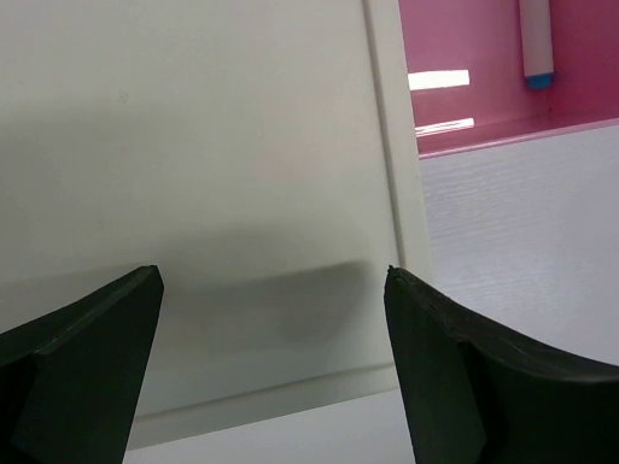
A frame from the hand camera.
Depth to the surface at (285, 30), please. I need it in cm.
approximately 14.4 cm
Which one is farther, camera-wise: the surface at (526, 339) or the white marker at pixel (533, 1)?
the white marker at pixel (533, 1)
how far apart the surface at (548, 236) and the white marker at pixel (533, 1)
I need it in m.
approximately 0.177 m
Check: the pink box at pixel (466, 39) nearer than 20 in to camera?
yes
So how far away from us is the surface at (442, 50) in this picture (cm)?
approximately 22.9 cm
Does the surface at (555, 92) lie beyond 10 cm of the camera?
yes
